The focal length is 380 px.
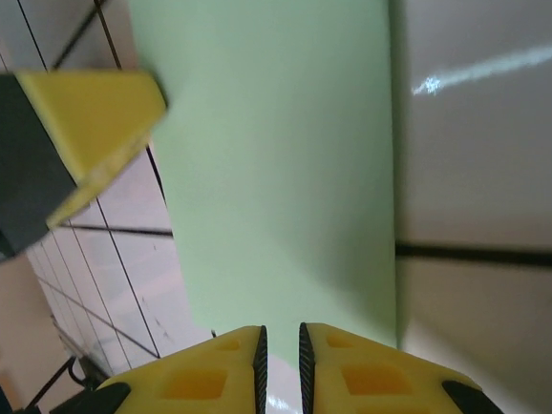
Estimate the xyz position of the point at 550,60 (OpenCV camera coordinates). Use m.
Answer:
(0.042, -0.022, 0.056)

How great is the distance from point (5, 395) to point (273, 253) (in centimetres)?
79.2

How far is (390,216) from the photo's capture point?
0.286 feet

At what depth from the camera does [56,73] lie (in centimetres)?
11.0

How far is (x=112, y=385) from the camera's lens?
63mm

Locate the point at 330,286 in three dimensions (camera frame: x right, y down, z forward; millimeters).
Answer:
(16, 23, 110)

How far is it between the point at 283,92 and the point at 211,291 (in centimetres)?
10.3

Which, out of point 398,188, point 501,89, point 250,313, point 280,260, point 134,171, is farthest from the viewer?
point 134,171

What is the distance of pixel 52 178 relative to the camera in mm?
115

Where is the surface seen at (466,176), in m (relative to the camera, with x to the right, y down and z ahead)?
(0.036, -0.006, 0.071)

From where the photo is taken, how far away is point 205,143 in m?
0.130

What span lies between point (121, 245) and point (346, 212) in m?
0.187

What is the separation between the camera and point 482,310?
0.259 feet

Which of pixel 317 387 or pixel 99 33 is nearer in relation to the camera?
pixel 317 387

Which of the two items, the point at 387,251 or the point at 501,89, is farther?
the point at 387,251

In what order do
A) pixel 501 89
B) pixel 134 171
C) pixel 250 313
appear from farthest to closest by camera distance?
pixel 134 171 > pixel 250 313 > pixel 501 89

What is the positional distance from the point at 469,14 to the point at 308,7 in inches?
1.36

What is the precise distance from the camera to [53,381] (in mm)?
490

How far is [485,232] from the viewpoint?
73 mm

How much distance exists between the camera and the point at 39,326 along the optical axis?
69.0cm

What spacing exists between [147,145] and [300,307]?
9.5 centimetres

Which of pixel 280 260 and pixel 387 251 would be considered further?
pixel 280 260

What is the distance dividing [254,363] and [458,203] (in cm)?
5.1
